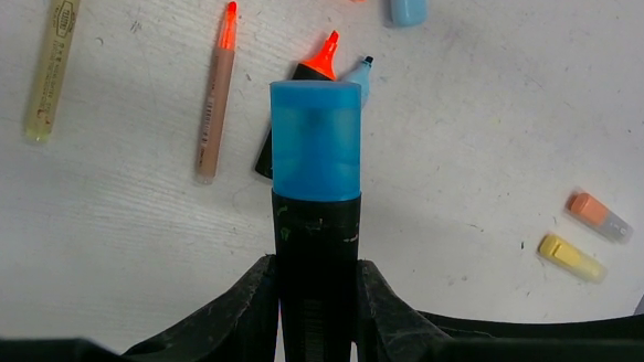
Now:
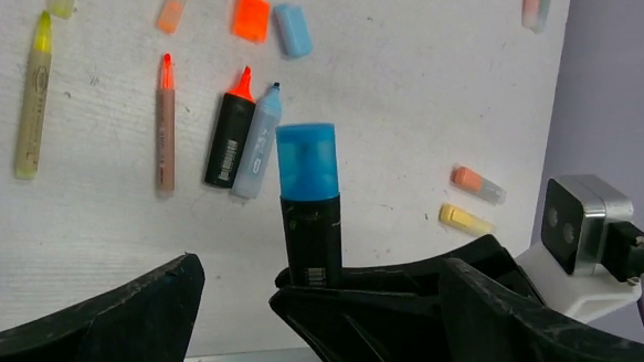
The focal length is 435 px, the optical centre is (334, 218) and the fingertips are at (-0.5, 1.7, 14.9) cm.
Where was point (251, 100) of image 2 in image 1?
[330, 76]
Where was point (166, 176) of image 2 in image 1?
[207, 157]
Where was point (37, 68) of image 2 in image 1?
[60, 4]
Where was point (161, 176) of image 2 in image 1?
[201, 156]
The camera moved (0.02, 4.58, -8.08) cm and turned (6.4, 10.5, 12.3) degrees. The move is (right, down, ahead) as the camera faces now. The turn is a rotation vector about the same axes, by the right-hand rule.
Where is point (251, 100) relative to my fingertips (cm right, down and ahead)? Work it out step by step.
Same point in image 1: (330, 76)
Lens distortion: small
Corrected for the turn = (330, 76) rotated by (-6.4, -10.5, -12.3) degrees = (226, 138)
Parallax in y = 138 - 100 = 38 px
Pixels from centre = 138 - 218 = -80 px
Depth = (focal length · move down - pixels from centre · move ahead) / parallax = (435 · 4.58 - (-80) · (-8.08)) / 38 = (1992.3 - 646.4) / 38 = 1345.9 / 38 = 35.4 cm
Right of the camera = (x - centre x) · depth / focal length = (251 - 334) · 35.4 / 435 = -6.8 cm
Down from the camera = (y - centre y) · depth / focal length = (100 - 218) · 35.4 / 435 = -9.6 cm
Offset = (right, down, depth) - fingertips = (-6.8, -9.6, 35.4) - (-0.5, 1.7, 14.9) = (-6.3, -11.3, 20.5) cm
Would the fingertips close on that exact spot? no
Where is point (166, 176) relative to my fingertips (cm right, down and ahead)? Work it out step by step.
Same point in image 1: (207, 157)
Lens distortion: small
Corrected for the turn = (207, 157) rotated by (-6.4, -10.5, -12.3) degrees = (110, 242)
Parallax in y = 242 - 176 = 66 px
Pixels from centre = 242 - 218 = 24 px
Depth = (focal length · move down - pixels from centre · move ahead) / parallax = (435 · 4.58 - 24 · (-8.08)) / 66 = (1992.3 - (-193.92)) / 66 = 2186.22 / 66 = 33.1 cm
Right of the camera = (x - centre x) · depth / focal length = (166 - 334) · 33.1 / 435 = -12.8 cm
Down from the camera = (y - centre y) · depth / focal length = (176 - 218) · 33.1 / 435 = -3.2 cm
Offset = (right, down, depth) - fingertips = (-12.8, -3.2, 33.1) - (-0.5, 1.7, 14.9) = (-12.3, -4.9, 18.2) cm
Would the fingertips close on that exact spot? no
